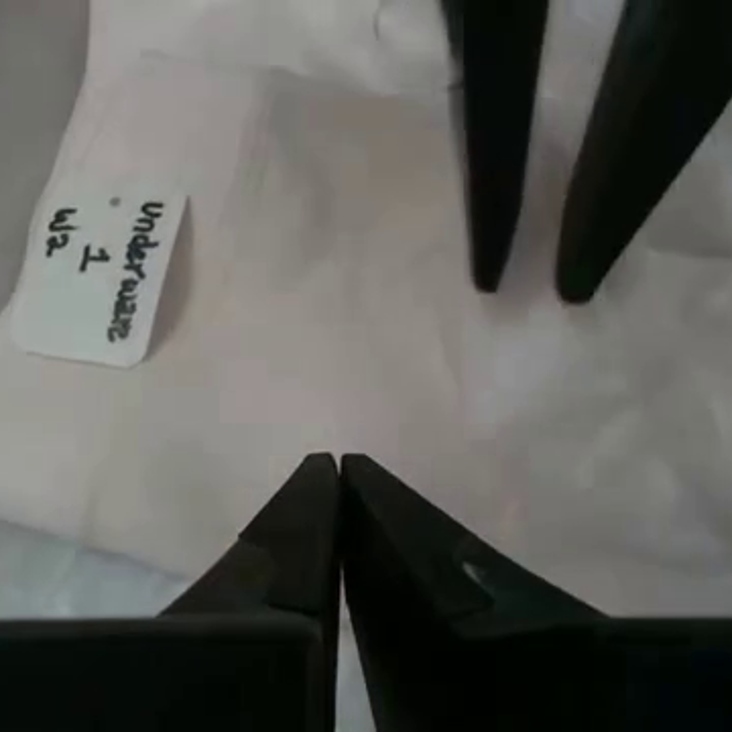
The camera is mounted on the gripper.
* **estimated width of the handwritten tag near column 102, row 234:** 1.3 inches
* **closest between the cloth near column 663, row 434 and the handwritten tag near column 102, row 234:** the cloth
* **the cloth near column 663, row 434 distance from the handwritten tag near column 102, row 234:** 5.1 inches
